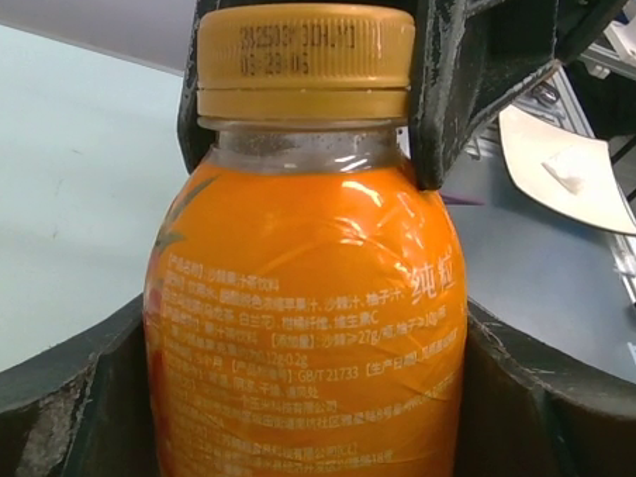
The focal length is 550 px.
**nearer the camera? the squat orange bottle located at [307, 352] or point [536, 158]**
The squat orange bottle located at [307, 352].

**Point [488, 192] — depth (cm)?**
76.0 centimetres.

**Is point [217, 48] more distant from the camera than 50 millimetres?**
Yes.

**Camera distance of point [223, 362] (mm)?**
88 millimetres.

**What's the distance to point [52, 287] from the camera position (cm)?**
45.7 centimetres.

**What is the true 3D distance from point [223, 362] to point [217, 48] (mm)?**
52 millimetres.

